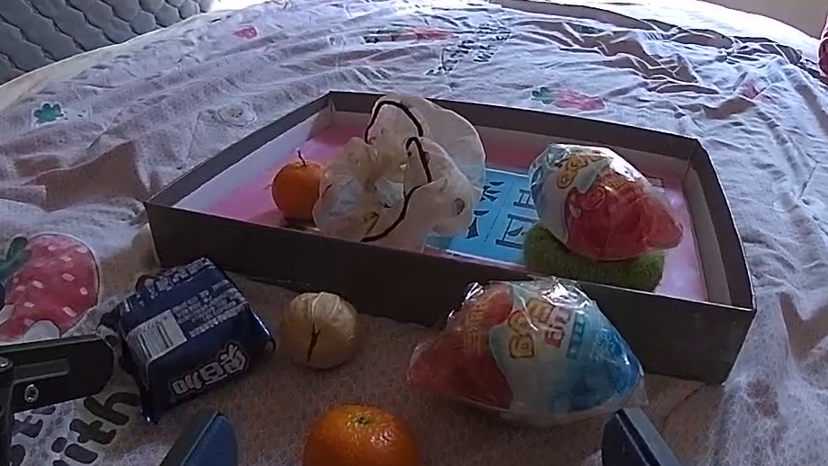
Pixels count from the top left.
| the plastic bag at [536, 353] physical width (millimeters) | 69 |
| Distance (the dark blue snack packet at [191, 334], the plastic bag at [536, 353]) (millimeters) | 131 |
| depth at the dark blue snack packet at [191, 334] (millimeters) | 204 |
